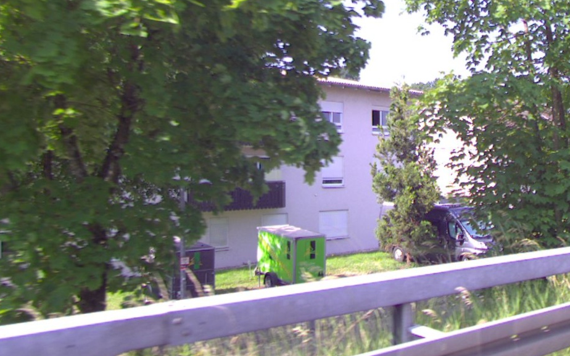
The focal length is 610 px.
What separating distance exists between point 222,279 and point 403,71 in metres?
10.6

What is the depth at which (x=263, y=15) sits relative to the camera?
423 centimetres

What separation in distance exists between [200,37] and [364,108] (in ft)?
85.7

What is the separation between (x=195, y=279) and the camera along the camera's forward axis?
754 inches

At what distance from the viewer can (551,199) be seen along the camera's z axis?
25.3ft

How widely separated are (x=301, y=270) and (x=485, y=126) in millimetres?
13096

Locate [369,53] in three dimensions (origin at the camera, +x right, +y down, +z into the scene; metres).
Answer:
(0.89, -1.23, 6.26)

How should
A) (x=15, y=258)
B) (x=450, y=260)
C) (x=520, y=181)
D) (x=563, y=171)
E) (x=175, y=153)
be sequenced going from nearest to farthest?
(x=15, y=258) → (x=175, y=153) → (x=563, y=171) → (x=520, y=181) → (x=450, y=260)

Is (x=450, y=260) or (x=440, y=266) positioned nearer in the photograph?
(x=440, y=266)

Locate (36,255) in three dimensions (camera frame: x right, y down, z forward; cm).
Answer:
(-172, 51, 453)

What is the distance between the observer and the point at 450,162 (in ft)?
30.9

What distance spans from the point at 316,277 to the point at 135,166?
53.2 feet

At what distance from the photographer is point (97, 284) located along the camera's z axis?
24521mm

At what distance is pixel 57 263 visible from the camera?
4.83 metres

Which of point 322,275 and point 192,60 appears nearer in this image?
point 192,60

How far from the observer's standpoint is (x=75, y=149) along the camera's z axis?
19.4 feet

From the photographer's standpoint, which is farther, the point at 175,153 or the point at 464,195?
the point at 464,195

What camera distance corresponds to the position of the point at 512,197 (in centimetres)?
784

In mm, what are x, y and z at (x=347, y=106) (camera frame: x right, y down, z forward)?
(3289, -3613, 31790)

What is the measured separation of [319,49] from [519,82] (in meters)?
2.46

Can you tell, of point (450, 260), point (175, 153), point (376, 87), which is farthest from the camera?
point (376, 87)

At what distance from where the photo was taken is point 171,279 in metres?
18.8

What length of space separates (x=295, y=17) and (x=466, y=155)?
17.9 ft
